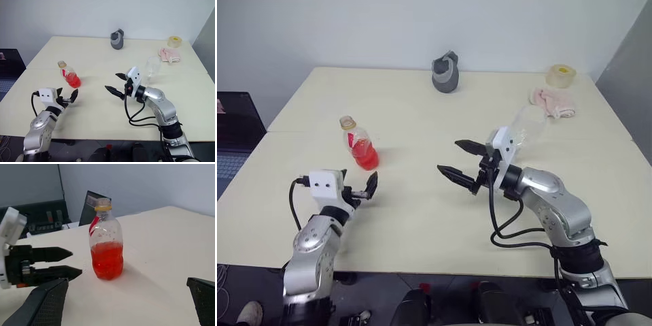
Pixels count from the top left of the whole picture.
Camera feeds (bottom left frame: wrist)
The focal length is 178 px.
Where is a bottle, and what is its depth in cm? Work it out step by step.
Location: (106, 243)
Opposite edges: (101, 198), (109, 279)
Span in the image = sqrt((109 - 101)^2 + (279 - 198)^2) = 81 px
Physical span ≈ 16.7 cm
Depth = focal length * physical span / span in the image = 178 * 16.7 / 81 = 36.7 cm
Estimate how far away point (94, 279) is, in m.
0.390
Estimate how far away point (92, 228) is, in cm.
34.6
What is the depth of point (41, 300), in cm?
6.9
